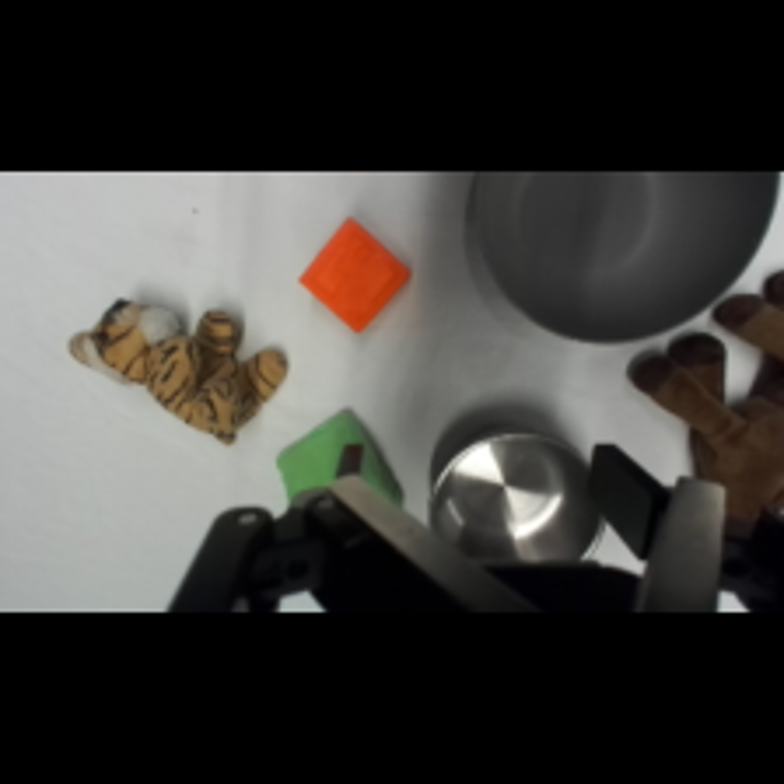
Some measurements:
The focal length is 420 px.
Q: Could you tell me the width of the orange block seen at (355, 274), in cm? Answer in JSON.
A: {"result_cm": 5.3}
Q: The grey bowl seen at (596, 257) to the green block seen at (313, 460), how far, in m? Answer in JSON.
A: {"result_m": 0.269}
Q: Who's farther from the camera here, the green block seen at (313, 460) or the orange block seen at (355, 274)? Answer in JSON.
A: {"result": "green block"}
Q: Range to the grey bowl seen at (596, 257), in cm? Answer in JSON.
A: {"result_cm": 31.3}
